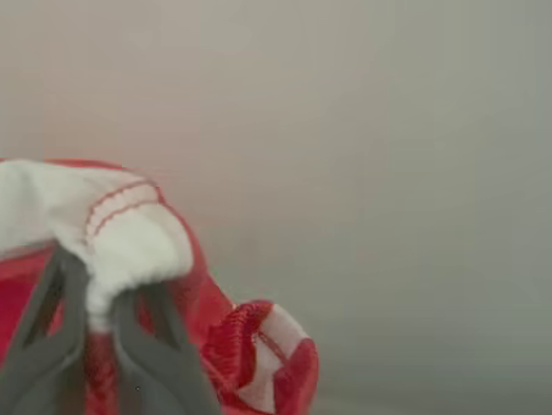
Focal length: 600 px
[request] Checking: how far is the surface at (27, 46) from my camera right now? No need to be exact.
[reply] 35 cm
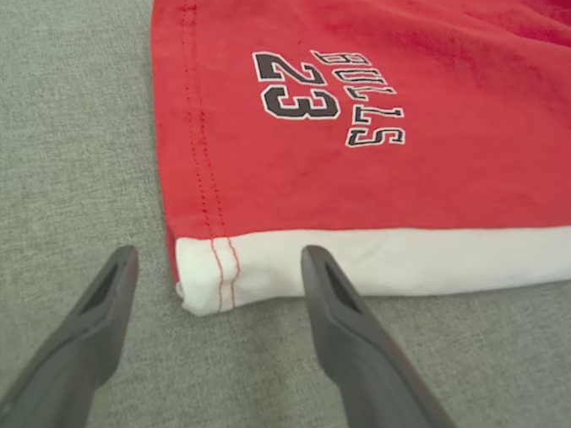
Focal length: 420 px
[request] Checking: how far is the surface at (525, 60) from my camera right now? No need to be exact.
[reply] 20 cm
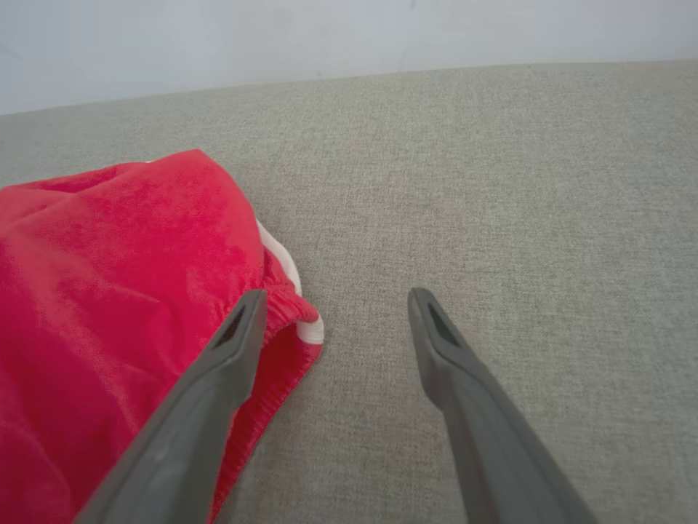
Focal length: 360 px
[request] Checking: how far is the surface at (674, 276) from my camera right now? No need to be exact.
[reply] 14 cm
